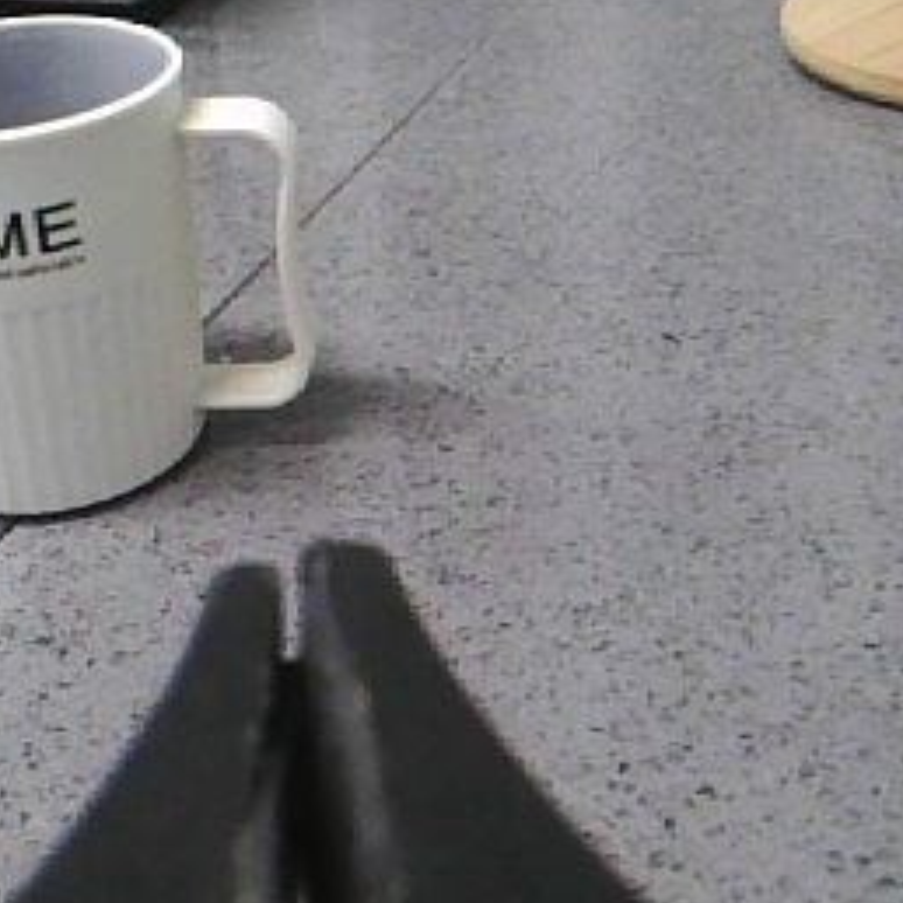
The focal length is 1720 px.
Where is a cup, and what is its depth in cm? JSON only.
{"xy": [5, 155], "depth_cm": 35.4}
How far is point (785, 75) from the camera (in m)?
0.615
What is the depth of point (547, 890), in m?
0.074
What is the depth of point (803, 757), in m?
0.313
